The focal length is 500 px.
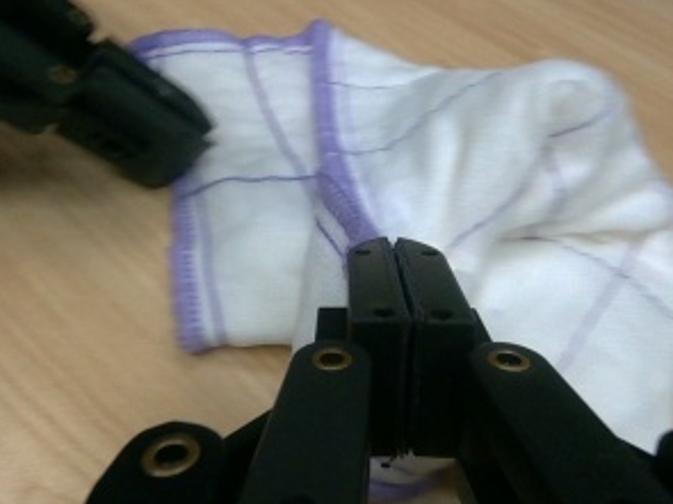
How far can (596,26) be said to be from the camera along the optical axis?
28.7 centimetres

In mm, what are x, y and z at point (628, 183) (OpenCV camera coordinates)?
(80, -19, 134)

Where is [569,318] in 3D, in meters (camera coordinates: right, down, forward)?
(0.052, 0.015, 0.109)

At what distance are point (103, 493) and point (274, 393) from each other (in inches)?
3.18

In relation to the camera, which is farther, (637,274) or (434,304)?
(637,274)

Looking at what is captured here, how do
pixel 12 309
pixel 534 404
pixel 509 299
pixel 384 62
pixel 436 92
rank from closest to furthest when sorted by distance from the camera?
pixel 534 404, pixel 509 299, pixel 12 309, pixel 436 92, pixel 384 62

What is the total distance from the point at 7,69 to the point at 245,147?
0.244 ft

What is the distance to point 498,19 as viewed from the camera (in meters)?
0.274

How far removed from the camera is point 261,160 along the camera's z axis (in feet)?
0.556

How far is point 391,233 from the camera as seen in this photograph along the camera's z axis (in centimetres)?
12.7

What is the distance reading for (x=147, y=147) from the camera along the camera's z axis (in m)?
0.150

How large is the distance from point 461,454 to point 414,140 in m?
0.109

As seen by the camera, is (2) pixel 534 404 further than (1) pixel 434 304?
No

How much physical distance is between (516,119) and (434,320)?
0.318ft

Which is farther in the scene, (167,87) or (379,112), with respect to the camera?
(379,112)

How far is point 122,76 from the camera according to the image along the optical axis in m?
0.140

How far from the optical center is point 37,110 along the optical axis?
0.414 feet

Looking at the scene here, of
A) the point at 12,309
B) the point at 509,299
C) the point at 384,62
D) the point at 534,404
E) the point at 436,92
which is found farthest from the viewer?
the point at 384,62

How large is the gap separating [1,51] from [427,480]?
0.444 ft

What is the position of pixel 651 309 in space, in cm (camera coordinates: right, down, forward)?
(7.1, 1.3, 11.1)

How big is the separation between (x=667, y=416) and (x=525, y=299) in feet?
0.117

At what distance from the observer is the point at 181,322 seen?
137 mm

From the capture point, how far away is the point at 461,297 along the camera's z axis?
83mm
